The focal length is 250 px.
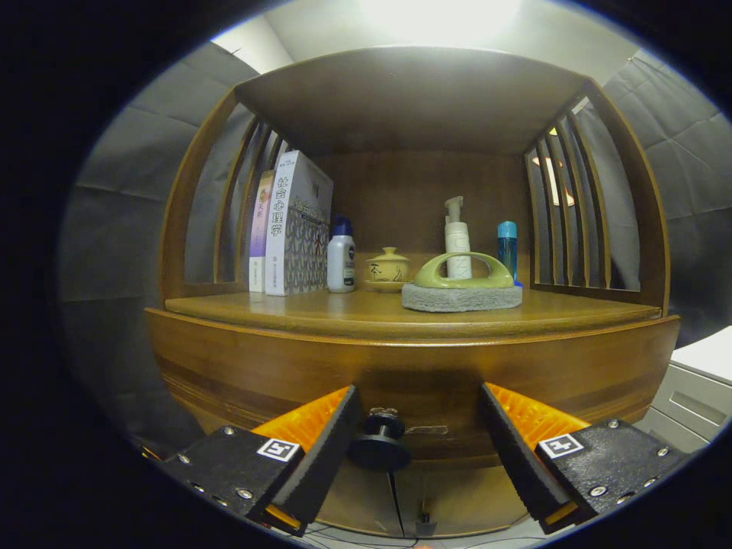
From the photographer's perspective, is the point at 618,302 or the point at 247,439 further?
the point at 618,302

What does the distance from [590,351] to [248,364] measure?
265 millimetres

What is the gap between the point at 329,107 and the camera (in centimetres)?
35.4

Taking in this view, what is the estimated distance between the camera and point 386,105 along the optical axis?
346 millimetres

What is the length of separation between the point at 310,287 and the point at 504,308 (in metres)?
0.31

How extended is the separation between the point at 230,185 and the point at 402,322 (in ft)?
1.15

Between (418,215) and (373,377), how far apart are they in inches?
17.13

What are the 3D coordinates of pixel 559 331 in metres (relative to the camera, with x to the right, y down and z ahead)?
(0.135, 0.046, 0.134)

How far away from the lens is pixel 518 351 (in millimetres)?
132

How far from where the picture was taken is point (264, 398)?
0.17 m

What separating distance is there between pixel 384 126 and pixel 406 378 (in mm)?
499

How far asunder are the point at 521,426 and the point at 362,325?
0.12 m

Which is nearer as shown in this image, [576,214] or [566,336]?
[566,336]

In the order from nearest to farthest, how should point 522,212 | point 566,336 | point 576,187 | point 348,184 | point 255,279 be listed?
point 566,336 → point 576,187 → point 255,279 → point 522,212 → point 348,184

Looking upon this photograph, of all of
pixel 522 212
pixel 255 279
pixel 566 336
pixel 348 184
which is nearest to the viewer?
pixel 566 336

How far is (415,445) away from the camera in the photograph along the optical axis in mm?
141

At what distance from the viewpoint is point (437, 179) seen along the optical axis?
0.50m

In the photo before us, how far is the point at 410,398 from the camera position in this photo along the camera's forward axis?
0.475 feet

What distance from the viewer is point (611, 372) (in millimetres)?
111

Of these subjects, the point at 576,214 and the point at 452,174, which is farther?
the point at 452,174

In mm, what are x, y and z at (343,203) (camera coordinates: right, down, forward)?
(-56, -182, 546)

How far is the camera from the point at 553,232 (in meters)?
0.35

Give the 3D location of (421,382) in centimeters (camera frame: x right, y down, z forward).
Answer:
(3.3, 8.0, 14.4)
